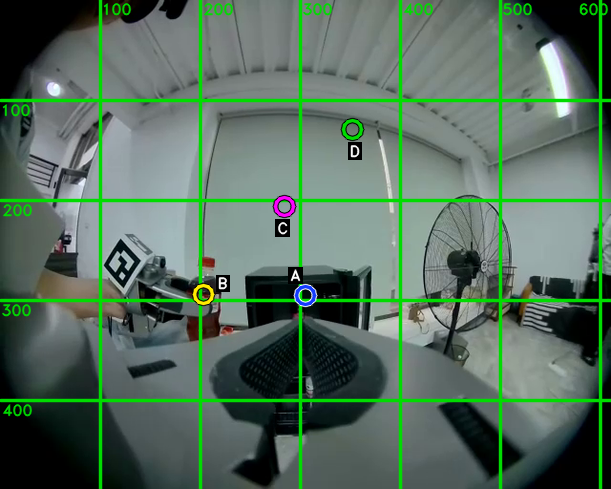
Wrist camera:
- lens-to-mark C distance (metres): 1.144
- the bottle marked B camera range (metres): 0.195
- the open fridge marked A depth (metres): 0.748
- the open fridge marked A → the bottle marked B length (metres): 0.609
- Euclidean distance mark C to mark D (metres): 1.120
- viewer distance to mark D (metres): 1.238
